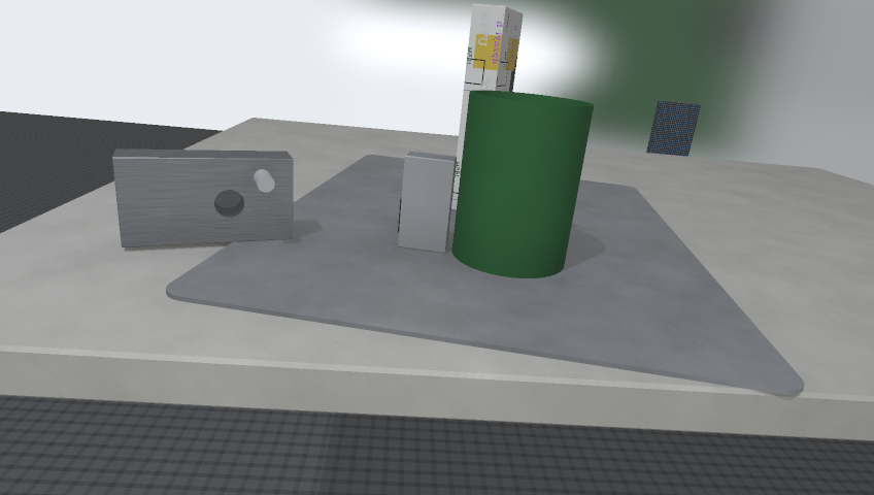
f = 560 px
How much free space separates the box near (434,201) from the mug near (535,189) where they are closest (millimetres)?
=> 4 millimetres
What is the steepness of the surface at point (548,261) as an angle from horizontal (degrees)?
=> 90 deg
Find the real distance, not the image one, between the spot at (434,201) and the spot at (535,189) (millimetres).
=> 76 millimetres
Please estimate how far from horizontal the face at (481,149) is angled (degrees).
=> 90 deg
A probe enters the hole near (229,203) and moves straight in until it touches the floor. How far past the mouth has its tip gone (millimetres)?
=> 21 millimetres
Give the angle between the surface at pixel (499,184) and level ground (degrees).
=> 90 deg
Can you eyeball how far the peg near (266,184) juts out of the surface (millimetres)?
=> 19 millimetres
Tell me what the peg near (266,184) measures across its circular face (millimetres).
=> 11 millimetres
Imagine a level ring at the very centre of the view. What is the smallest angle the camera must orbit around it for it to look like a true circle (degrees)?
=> 70 deg
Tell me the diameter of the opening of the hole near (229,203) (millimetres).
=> 19 millimetres
